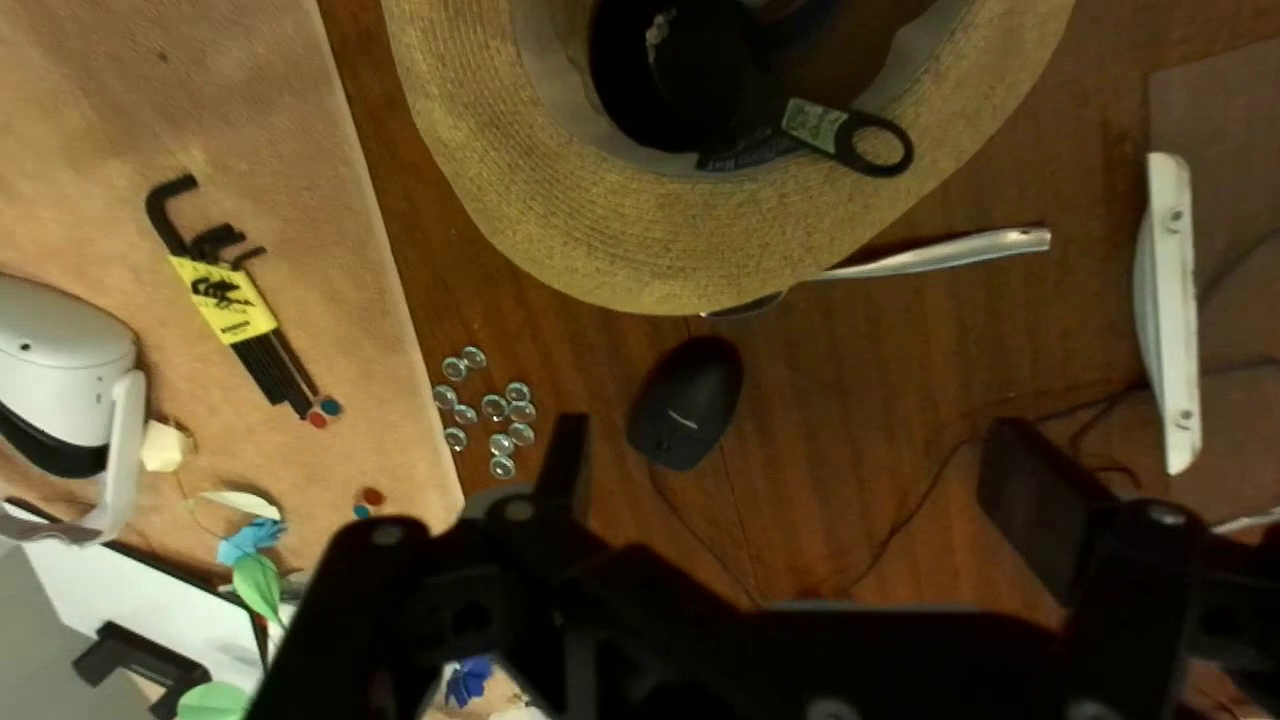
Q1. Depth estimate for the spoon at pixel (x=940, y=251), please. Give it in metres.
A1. About 0.431 metres

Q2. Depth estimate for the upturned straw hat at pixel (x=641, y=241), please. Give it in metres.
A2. About 0.343 metres

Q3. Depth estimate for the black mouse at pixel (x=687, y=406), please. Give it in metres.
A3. About 0.485 metres

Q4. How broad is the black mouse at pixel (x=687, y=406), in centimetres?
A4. About 6.5 centimetres

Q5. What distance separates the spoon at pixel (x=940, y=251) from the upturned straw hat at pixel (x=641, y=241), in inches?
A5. About 7.7 inches

